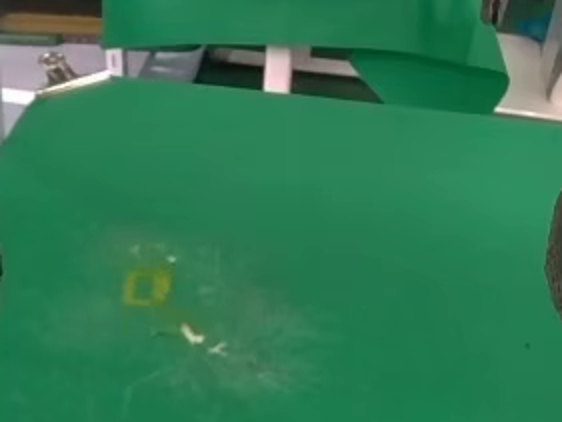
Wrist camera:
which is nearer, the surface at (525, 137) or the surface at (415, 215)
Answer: The surface at (415, 215).
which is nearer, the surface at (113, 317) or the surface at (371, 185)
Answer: The surface at (113, 317).
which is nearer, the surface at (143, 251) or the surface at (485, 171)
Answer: The surface at (143, 251).
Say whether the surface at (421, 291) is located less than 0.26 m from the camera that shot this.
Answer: Nope.
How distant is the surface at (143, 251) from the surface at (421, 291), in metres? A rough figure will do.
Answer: 0.20 m.
